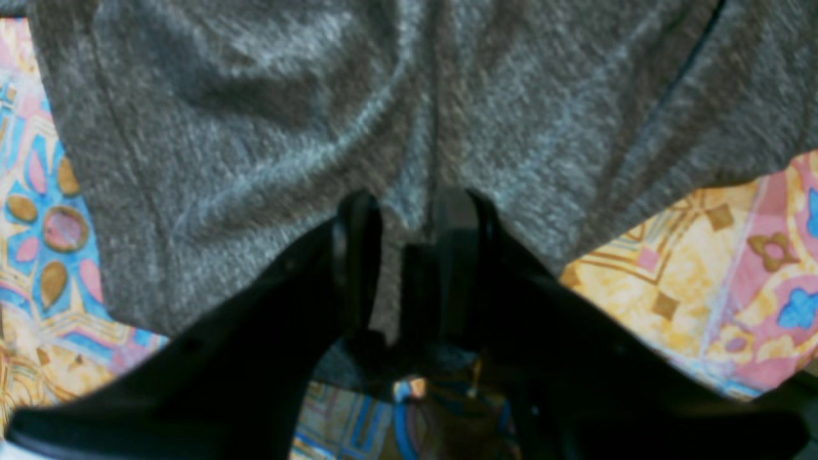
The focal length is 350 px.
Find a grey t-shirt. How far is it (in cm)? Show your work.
Location: (245, 107)
Endpoints: (75, 168), (779, 168)
Apparent size = 779 - 75 = 704 px
Physical size: about 24.2 cm
Distance = focal length * physical size / apparent size = 350 * 24.2 / 704 = 12.0 cm
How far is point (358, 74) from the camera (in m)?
0.111
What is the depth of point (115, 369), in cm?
13.4
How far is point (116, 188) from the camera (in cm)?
12.4
